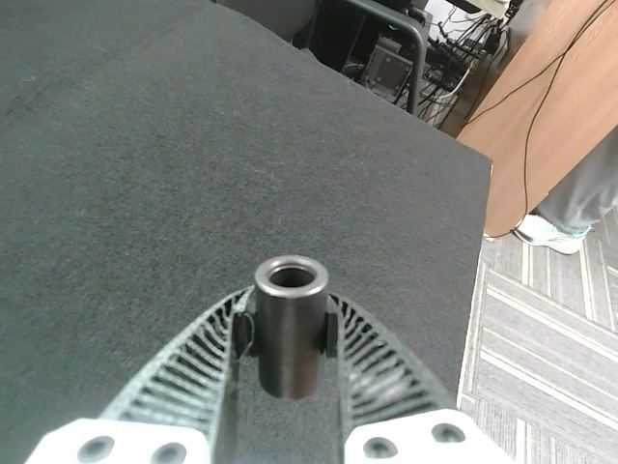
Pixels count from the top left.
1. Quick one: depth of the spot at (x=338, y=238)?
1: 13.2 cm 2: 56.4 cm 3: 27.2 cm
3
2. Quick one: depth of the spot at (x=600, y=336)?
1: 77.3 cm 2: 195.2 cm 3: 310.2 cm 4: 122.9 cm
4
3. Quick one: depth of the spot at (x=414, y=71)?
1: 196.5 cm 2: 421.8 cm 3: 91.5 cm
3
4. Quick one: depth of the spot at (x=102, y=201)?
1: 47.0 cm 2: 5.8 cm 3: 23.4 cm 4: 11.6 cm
3
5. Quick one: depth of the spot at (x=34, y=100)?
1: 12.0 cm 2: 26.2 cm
2
